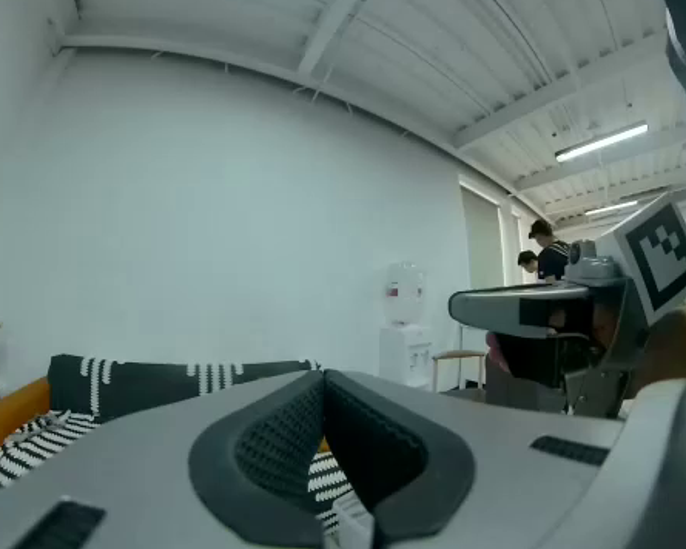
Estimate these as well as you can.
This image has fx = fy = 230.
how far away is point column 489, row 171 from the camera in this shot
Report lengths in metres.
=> Approximately 3.12 meters
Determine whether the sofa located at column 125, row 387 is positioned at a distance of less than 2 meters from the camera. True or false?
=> True
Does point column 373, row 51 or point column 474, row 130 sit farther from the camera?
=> Point column 474, row 130
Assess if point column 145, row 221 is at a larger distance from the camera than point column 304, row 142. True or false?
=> False
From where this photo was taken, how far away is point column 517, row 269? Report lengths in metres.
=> Approximately 3.99 meters
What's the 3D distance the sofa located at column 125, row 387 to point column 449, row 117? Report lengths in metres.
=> Approximately 3.71 meters
